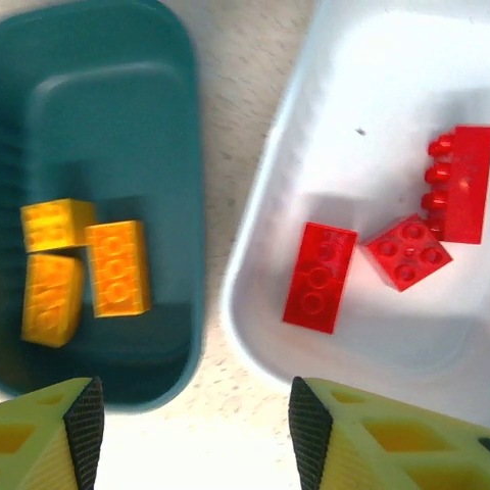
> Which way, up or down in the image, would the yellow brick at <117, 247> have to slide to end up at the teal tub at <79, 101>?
up
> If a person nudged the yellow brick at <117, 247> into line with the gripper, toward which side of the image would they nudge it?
right
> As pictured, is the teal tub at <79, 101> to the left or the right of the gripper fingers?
left
